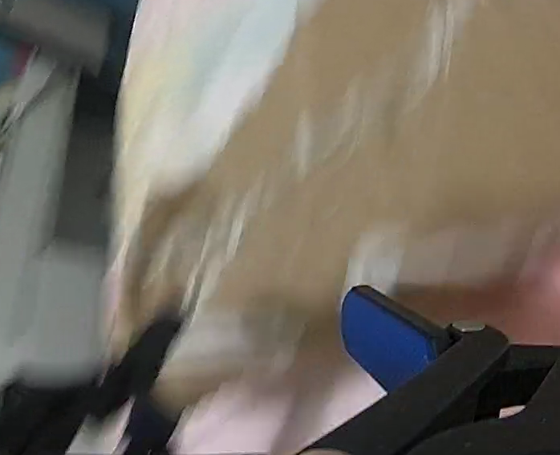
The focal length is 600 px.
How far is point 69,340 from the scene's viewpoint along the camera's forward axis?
132.4 cm

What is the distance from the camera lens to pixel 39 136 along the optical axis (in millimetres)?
1512

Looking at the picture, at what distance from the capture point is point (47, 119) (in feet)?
5.11

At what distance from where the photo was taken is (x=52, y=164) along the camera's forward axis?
151.5 centimetres
